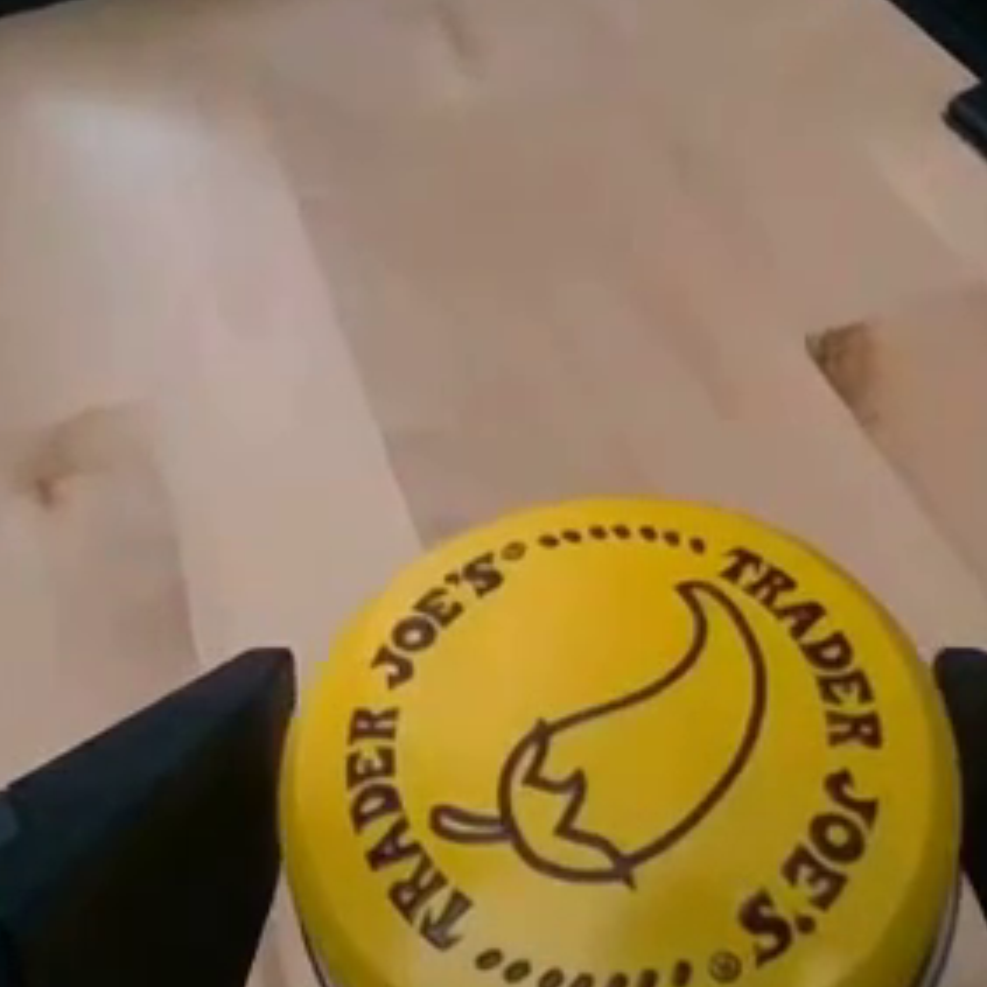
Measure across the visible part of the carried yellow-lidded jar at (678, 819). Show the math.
Real span ≈ 4.5 cm
Opposite edges: (281, 819), (957, 819)
Span in the image = 957 − 281 = 676 px
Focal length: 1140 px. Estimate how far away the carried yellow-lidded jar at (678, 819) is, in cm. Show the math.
Distance from the camera = focal length × real span ÷ span in the image = 1140 × 4.5 ÷ 676 = 7.6 cm
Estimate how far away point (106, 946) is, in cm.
6.8
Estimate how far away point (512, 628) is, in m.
0.083
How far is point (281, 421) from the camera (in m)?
0.250
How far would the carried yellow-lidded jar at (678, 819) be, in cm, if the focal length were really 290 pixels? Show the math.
Distance from the camera = focal length × real span ÷ span in the image = 290 × 4.5 ÷ 676 = 1.9 cm
